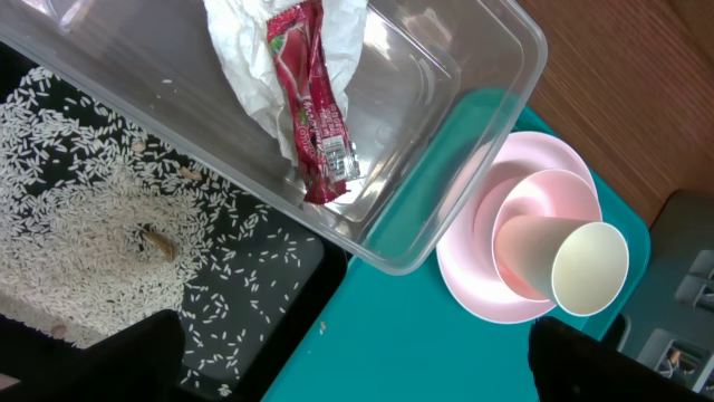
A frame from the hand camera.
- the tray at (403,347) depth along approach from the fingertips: 180 mm
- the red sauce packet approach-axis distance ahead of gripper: 199 mm
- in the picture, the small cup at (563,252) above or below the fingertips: above
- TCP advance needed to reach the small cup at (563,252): 154 mm
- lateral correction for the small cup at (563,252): right
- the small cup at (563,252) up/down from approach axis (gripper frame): down: 80 mm
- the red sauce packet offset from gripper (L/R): left: 38 mm
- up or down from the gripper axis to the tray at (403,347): down
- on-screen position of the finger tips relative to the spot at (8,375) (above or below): above
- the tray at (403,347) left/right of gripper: right
